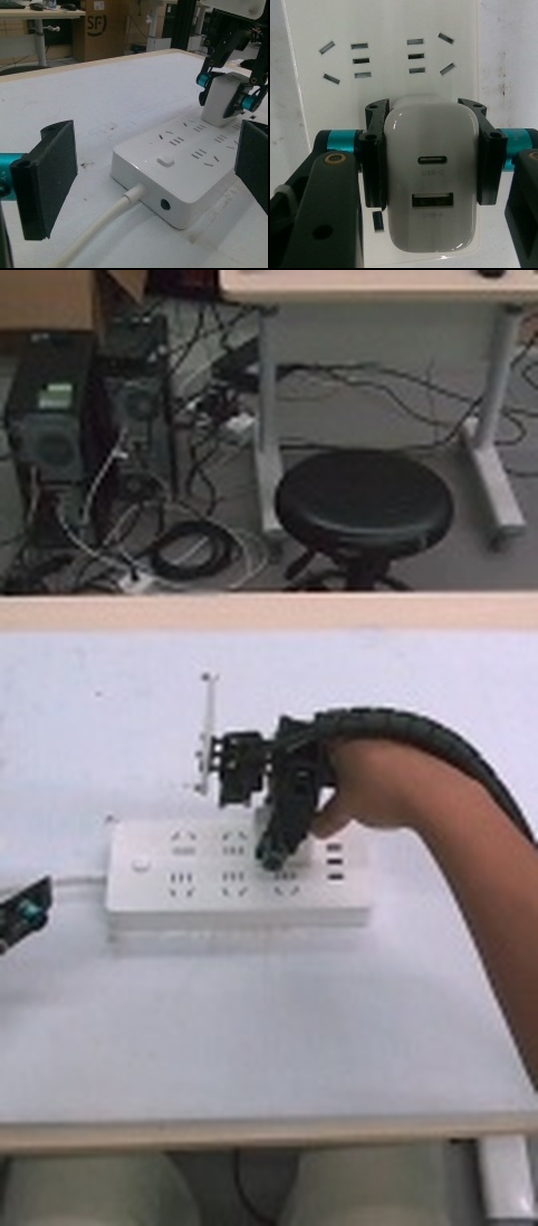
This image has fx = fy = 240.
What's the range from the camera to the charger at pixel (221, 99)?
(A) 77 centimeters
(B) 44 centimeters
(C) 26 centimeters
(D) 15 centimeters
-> (C) 26 centimeters
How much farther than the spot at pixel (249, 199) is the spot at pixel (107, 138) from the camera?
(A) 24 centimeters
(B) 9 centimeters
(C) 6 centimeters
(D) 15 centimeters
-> (C) 6 centimeters
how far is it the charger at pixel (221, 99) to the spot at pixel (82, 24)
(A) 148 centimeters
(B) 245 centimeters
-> (B) 245 centimeters
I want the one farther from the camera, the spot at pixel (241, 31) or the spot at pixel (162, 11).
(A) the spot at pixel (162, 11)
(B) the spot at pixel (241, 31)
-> (A) the spot at pixel (162, 11)
